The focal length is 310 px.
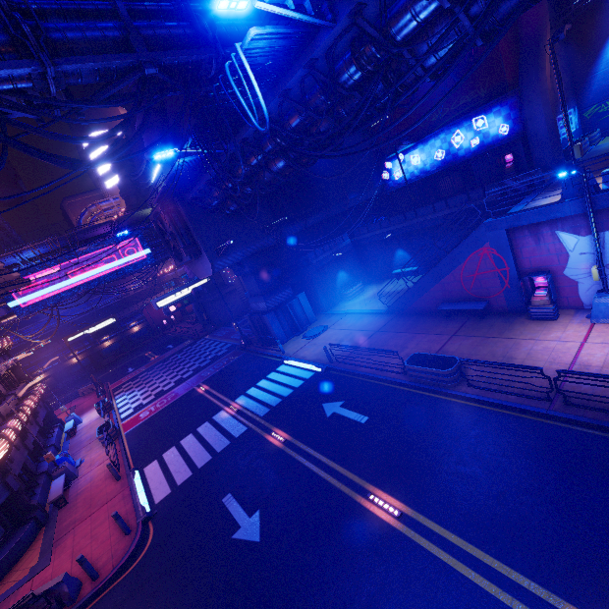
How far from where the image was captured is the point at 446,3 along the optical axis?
23.5 ft

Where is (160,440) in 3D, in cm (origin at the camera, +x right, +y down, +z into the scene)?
(-863, 816, 1892)

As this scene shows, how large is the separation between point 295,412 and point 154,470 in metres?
7.84

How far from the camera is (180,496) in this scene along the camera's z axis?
1338cm

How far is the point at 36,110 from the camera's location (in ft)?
27.8

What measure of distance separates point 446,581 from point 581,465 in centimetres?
446

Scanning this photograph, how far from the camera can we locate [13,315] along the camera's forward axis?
3167cm

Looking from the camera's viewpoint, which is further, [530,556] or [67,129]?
[67,129]

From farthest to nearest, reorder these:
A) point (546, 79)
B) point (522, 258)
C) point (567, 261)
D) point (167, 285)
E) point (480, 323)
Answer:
point (167, 285), point (546, 79), point (480, 323), point (522, 258), point (567, 261)

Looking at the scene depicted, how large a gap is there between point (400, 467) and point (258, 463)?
19.9ft

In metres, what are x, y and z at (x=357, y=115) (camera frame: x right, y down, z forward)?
(1.84, -6.62, 10.99)

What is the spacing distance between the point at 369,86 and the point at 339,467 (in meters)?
12.8

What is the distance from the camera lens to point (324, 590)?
7744 millimetres

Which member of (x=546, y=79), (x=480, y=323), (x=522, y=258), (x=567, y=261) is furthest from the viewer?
(x=546, y=79)

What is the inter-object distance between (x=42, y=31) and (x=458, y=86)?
10.7 meters

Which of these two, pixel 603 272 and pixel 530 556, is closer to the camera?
pixel 530 556

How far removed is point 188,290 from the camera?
25946 mm

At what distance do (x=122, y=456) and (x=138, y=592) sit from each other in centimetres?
1043

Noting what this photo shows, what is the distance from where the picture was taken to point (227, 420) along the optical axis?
57.9 feet

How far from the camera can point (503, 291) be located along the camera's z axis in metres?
14.9

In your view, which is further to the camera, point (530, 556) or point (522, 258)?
point (522, 258)

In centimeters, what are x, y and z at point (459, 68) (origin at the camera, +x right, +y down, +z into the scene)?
(1149, -1754, 2322)

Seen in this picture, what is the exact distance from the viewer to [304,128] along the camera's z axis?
12317 mm
